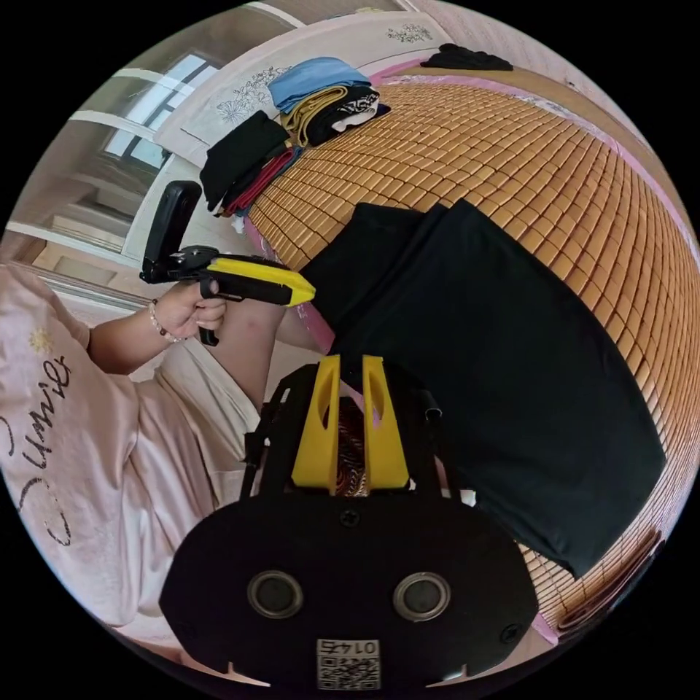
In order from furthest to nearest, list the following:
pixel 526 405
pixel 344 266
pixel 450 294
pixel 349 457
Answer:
pixel 349 457
pixel 344 266
pixel 450 294
pixel 526 405

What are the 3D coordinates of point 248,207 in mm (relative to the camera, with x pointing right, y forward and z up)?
(-327, 496, 475)

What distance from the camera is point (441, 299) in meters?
0.21

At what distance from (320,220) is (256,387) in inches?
13.21

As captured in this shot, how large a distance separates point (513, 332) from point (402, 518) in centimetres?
21.5

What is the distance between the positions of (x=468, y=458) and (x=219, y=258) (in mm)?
326

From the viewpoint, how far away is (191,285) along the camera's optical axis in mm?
161

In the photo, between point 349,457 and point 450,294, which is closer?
point 450,294

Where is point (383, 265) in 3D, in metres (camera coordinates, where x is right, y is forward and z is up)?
(0.042, 0.254, 0.122)

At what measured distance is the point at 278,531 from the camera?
0.129ft

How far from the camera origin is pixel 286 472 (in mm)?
59

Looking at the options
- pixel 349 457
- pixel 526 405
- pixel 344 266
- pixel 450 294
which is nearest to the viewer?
pixel 526 405

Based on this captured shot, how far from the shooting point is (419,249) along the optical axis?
0.22 metres

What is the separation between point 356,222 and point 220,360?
31.8 cm

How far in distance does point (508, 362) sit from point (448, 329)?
0.07 metres

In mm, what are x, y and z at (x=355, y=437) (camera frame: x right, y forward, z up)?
(11, 507, -209)

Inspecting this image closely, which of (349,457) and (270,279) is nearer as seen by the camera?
(270,279)

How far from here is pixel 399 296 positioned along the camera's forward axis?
235 mm

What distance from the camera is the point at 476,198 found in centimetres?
20.4

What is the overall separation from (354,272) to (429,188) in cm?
18.4

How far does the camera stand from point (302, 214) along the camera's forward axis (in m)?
0.36

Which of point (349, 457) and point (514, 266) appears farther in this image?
point (349, 457)

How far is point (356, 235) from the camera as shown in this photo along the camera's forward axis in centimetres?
27.3
